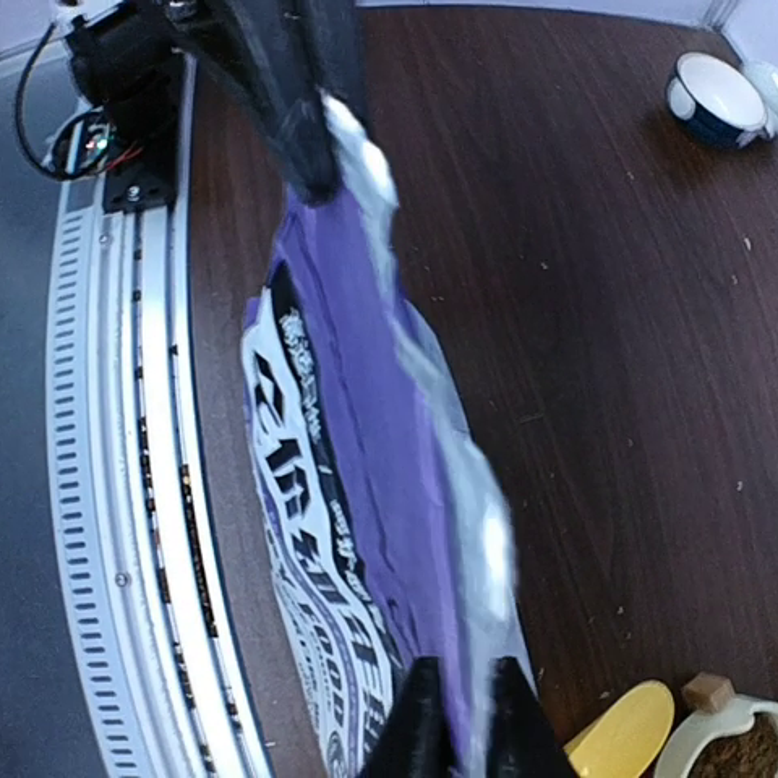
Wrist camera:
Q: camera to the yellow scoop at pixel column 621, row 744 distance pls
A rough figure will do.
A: 12 inches.
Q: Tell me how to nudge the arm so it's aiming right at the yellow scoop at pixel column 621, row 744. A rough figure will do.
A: Right: 4 inches, down: 10 inches.
